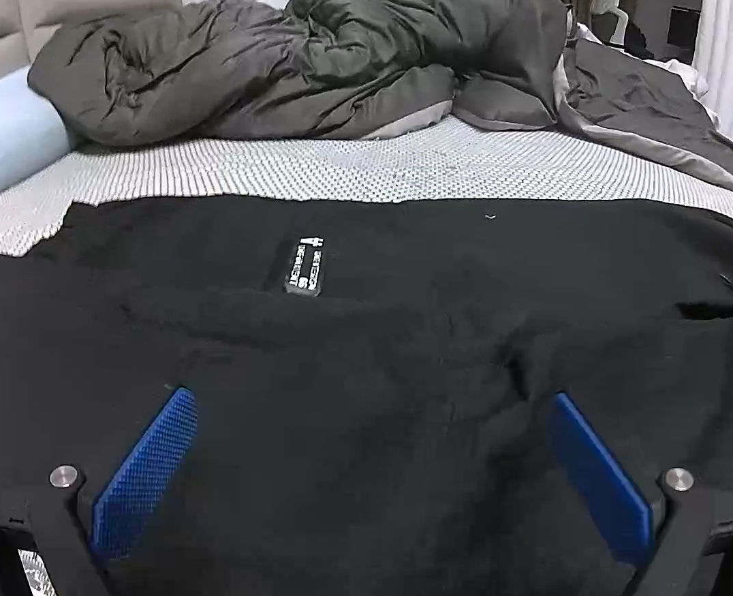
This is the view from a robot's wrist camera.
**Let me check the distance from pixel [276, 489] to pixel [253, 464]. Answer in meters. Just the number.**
0.019

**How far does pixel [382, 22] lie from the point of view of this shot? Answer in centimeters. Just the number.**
75.0

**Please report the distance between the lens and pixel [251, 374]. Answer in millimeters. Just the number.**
234

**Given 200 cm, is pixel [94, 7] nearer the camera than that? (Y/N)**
Y.

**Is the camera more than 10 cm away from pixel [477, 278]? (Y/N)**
Y.

